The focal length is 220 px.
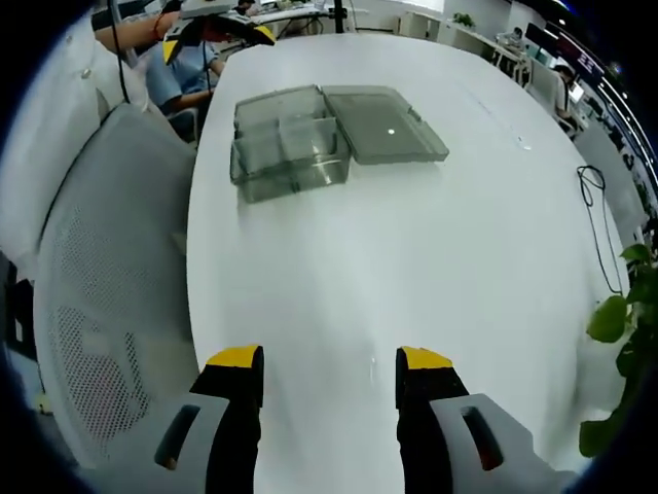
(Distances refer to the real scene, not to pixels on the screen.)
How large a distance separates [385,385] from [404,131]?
0.909 ft

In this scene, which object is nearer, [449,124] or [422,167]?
[422,167]

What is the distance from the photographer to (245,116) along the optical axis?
0.243 metres

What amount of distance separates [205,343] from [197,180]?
0.200 meters

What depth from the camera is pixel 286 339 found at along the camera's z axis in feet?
0.563

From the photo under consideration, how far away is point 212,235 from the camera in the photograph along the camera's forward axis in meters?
0.208

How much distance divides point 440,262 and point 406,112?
0.685 ft

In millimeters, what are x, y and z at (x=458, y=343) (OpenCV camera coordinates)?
(119, 84, 163)

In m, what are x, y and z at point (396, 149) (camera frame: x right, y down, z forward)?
(0.073, -0.113, 0.213)

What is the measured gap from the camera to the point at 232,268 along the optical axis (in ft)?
0.639

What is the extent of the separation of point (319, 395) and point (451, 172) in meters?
0.287

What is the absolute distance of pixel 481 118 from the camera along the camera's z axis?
289mm

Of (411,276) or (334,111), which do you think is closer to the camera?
(411,276)

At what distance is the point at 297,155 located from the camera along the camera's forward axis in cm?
24.0

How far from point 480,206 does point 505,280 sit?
9.3 cm

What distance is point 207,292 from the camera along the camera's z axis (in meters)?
0.186

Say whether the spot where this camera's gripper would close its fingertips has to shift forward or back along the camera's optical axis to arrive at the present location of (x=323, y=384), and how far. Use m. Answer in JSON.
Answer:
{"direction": "forward", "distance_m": 0.032}

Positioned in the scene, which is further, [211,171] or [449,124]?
[449,124]

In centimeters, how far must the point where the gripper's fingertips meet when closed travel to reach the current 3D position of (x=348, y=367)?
5.1

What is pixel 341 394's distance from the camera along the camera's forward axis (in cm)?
15.4

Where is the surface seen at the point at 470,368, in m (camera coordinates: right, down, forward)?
(0.134, 0.111, 0.153)

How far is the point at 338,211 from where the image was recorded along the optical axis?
213 millimetres

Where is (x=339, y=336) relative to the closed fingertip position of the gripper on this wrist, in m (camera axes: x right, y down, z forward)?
(0.004, 0.008, 0.046)

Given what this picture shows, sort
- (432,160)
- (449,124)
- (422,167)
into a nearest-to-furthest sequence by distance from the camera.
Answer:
1. (432,160)
2. (422,167)
3. (449,124)

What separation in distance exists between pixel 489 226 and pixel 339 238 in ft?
0.590

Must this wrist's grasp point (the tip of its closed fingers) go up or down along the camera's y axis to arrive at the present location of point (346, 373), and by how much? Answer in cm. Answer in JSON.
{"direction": "down", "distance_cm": 3.8}

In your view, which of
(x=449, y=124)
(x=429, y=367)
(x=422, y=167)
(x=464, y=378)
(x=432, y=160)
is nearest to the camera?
(x=429, y=367)
